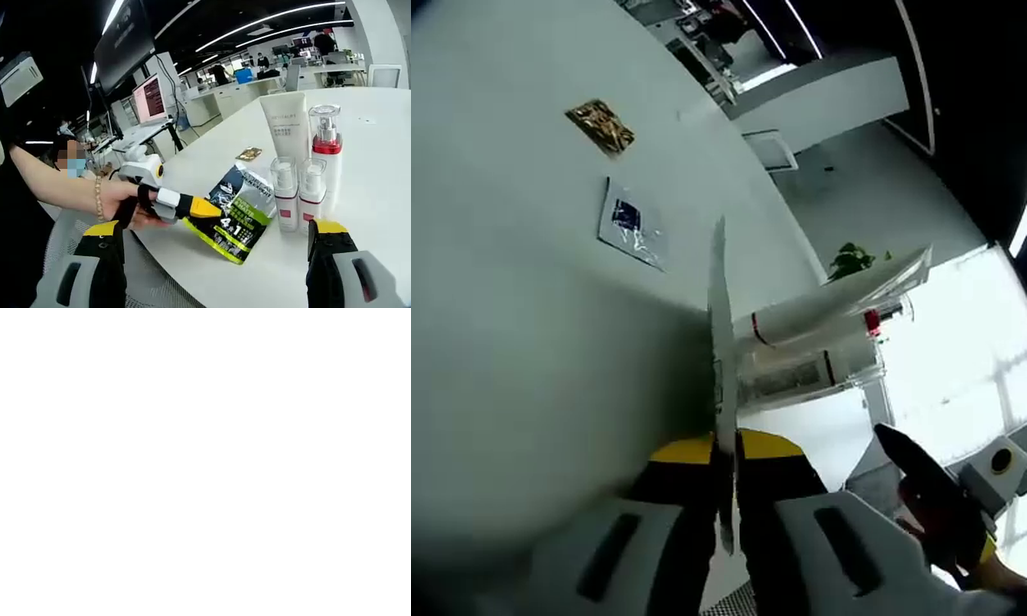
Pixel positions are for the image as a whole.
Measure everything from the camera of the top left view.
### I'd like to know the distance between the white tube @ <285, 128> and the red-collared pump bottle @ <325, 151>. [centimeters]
around 6.0 centimeters

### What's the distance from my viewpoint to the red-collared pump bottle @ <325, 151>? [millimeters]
around 146 millimeters

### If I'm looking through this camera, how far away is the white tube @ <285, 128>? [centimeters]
around 18.4 centimeters

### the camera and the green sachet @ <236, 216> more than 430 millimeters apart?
no

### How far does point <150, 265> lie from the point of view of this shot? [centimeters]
around 24.5 centimeters

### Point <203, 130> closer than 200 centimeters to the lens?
no

